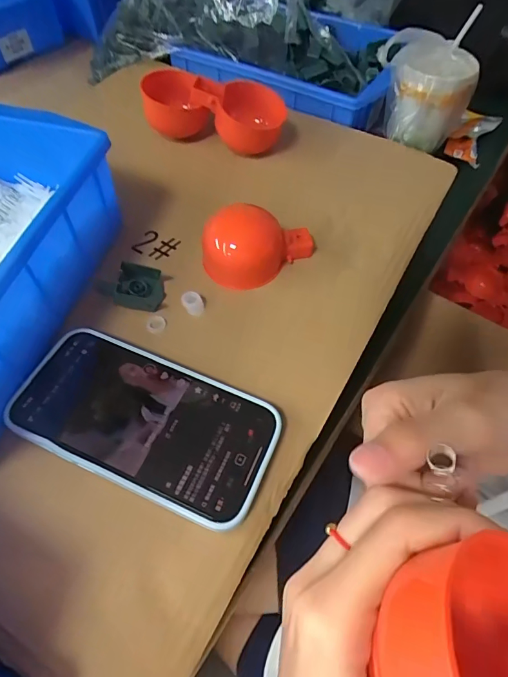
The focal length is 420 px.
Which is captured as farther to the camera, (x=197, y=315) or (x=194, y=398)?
(x=197, y=315)

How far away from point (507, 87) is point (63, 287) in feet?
2.004

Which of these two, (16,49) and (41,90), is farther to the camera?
(41,90)

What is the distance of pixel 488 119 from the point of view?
50.2 cm

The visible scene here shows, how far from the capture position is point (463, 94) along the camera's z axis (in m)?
0.407

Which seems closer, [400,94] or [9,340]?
[9,340]

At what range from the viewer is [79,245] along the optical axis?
279 mm

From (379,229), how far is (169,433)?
24.4cm

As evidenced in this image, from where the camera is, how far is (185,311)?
298 mm

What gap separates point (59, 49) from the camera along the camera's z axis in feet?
2.224

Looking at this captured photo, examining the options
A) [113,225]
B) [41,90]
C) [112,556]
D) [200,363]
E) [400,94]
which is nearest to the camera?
[112,556]

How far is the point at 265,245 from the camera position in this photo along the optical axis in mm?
297

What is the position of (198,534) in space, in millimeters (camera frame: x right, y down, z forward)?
(-29, 102, 218)

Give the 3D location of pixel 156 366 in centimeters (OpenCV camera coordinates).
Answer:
(-6.0, 1.7, 26.0)

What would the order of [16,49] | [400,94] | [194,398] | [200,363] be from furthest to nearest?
1. [16,49]
2. [400,94]
3. [200,363]
4. [194,398]

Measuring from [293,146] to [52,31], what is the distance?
52.1 cm

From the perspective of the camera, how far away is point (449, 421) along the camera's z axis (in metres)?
0.164

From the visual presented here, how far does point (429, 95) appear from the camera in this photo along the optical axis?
1.302 ft

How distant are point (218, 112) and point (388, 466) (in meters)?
0.329

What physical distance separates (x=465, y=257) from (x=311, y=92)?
1.518 feet

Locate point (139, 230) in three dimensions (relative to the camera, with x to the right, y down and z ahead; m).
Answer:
(-0.092, -0.087, 0.336)

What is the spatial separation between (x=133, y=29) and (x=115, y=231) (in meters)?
0.299

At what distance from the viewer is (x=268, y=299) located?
31.0 centimetres
